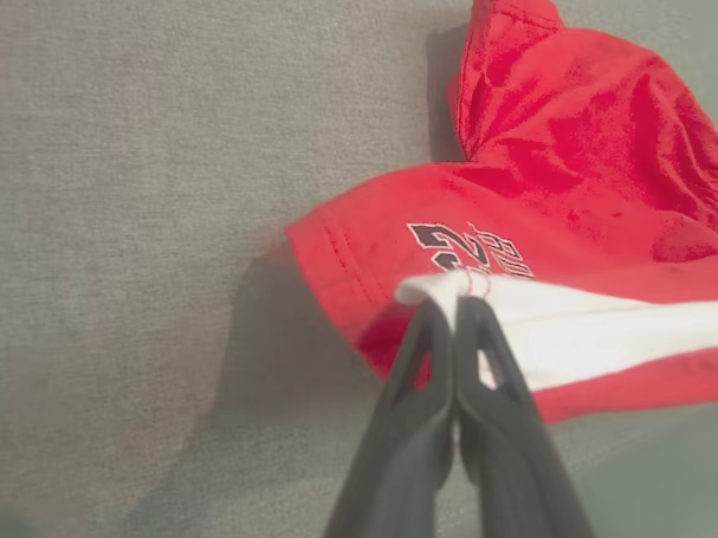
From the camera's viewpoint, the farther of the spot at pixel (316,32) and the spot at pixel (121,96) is the spot at pixel (316,32).
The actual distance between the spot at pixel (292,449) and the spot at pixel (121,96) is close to 15.3cm.
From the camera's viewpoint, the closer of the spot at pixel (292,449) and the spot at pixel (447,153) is the spot at pixel (292,449).
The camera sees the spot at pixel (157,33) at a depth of 24.2cm.
